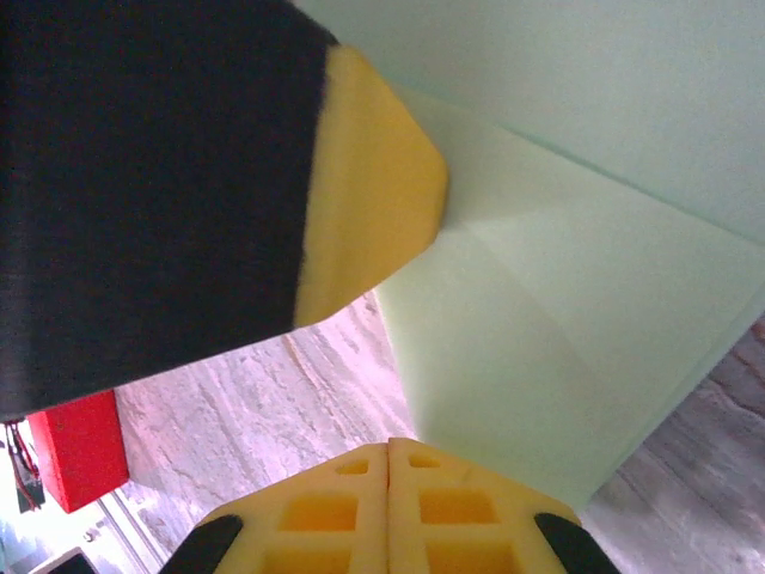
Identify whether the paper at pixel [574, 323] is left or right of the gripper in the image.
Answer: right
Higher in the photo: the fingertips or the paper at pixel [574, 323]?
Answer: the paper at pixel [574, 323]
